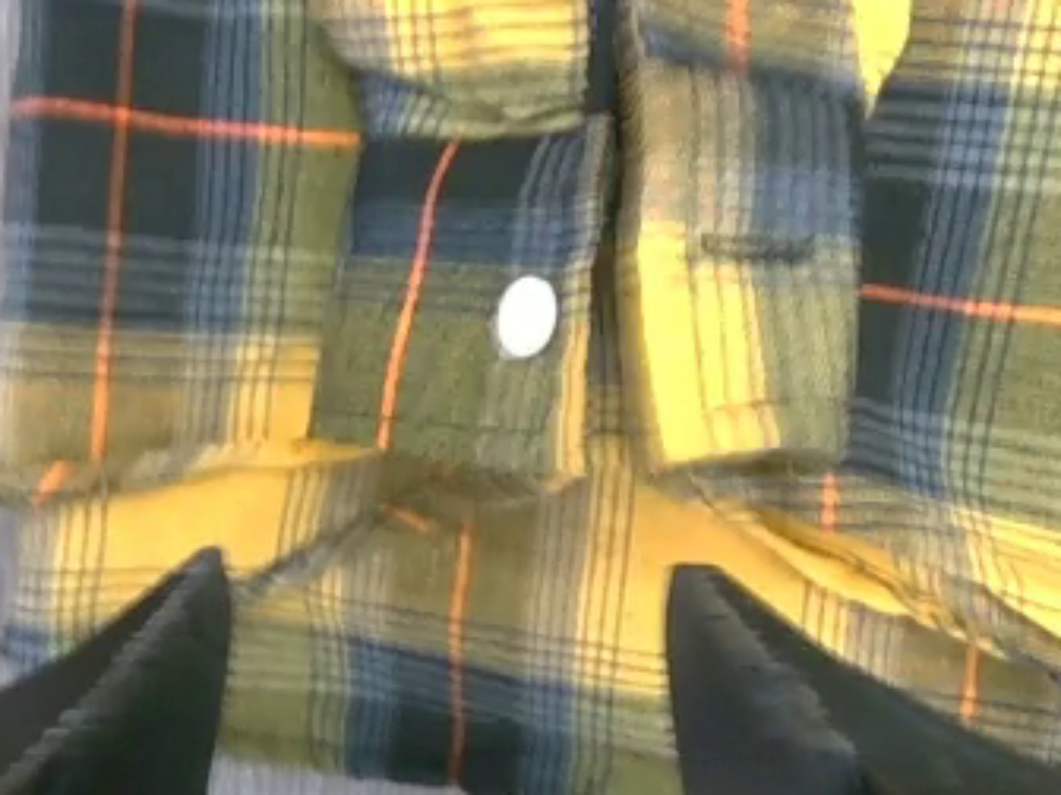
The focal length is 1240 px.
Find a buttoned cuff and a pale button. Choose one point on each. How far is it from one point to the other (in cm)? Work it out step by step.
Buttoned cuff: at (456, 361), depth: about 20.1 cm
Pale button: at (525, 320), depth: about 19.3 cm
Gap in the image plane: about 1.3 cm
Depth gap = 20.1 - 19.3 = 0.8 cm
Straight-line distance = sqrt(gap in the image plane^2 + depth gap^2) = sqrt(1.3^2 + 0.8^2) = 1.5 cm
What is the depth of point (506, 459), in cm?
20.0
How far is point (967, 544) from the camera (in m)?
0.223
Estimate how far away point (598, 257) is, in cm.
19.6
